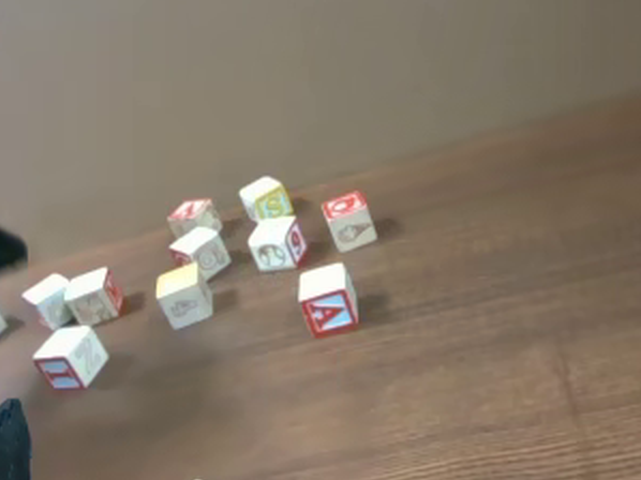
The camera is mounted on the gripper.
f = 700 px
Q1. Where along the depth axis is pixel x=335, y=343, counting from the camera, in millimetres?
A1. Approximately 426 mm.

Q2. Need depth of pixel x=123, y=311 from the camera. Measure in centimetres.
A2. Its depth is about 55.0 cm.

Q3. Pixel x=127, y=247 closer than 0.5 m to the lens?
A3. No.

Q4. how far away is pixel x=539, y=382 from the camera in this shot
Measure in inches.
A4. I'd estimate 13.5 in.

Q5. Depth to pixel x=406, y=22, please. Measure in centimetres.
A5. Approximately 56.6 cm.

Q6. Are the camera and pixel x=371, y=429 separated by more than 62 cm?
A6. No.

